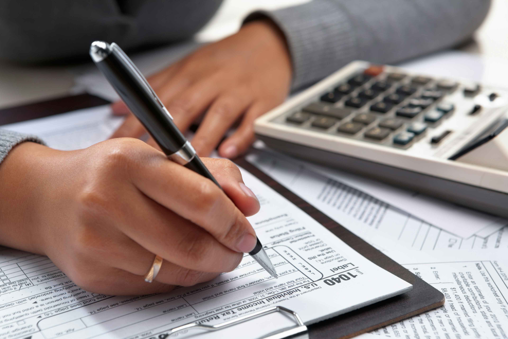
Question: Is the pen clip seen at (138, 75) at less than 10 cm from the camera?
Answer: No.

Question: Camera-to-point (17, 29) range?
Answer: Around 61 cm.

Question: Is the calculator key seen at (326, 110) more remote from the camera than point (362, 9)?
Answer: No.

